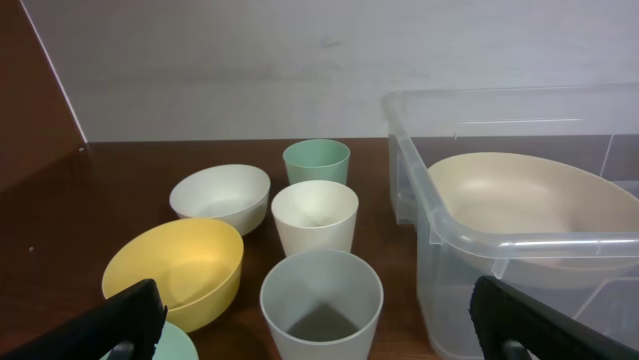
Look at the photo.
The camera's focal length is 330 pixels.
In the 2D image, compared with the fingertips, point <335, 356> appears lower.
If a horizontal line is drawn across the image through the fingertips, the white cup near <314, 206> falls above it.
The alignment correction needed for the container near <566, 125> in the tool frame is 30 cm to the right and 4 cm down.
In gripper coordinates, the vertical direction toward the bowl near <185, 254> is down.
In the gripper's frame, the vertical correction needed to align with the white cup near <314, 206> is 10 cm down.
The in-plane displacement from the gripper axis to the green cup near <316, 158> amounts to 1 cm to the left and 8 cm down.
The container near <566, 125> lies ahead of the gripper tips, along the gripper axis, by 31 cm.
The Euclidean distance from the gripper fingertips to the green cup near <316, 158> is 32 cm.
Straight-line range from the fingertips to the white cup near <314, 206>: 24 cm.
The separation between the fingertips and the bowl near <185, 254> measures 29 cm.
